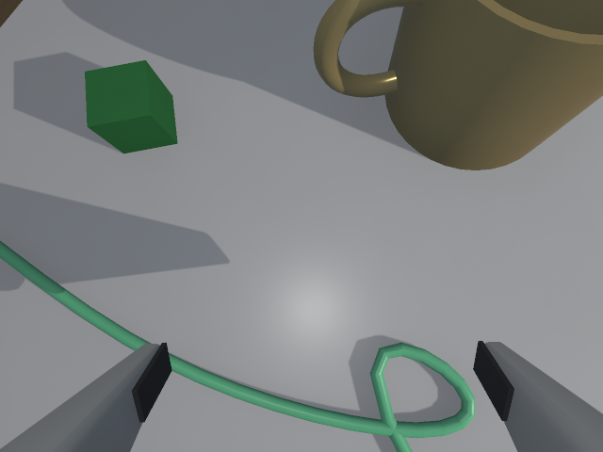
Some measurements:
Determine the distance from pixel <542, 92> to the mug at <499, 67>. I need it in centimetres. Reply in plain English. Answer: As the crow flies, pixel <542, 92> to the mug at <499, 67> is 1.8 centimetres.
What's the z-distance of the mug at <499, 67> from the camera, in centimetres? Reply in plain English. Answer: In camera coordinates, the mug at <499, 67> has a depth of 10.6 centimetres.
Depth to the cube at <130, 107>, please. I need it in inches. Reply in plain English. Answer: Looking through the camera, the cube at <130, 107> is about 6.4 inches away.
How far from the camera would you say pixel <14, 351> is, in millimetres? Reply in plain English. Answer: From the viewpoint of this photo, pixel <14, 351> is 172 millimetres away.
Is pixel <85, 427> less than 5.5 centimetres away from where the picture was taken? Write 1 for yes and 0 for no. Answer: 0
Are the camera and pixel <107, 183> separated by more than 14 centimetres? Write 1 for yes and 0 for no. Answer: 1
